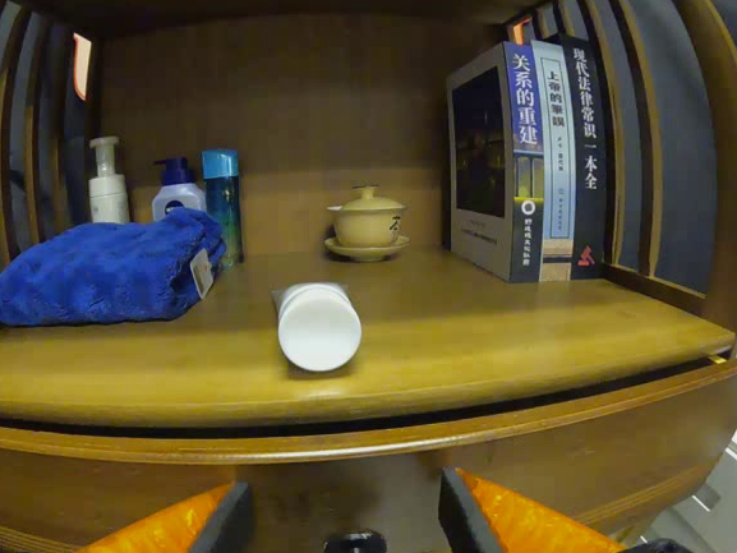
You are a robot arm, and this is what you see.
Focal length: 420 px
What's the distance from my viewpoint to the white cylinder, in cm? 18.8
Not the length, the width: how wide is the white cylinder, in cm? 3.8
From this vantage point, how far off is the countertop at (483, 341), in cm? 22.4
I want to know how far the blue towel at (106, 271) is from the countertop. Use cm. 25.0
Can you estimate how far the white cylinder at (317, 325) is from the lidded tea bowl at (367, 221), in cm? 25.5
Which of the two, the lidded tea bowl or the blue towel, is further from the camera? lidded tea bowl
